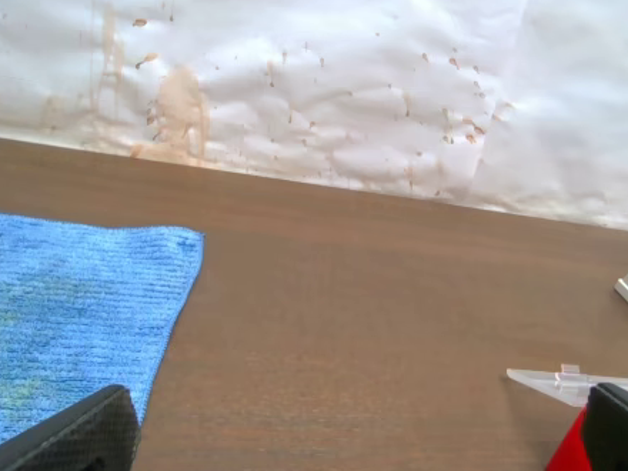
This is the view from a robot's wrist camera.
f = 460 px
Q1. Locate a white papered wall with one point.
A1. (x=358, y=84)

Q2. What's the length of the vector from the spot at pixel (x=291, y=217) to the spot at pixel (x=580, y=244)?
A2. approx. 15.3 in

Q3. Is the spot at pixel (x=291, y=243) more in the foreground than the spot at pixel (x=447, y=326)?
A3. no

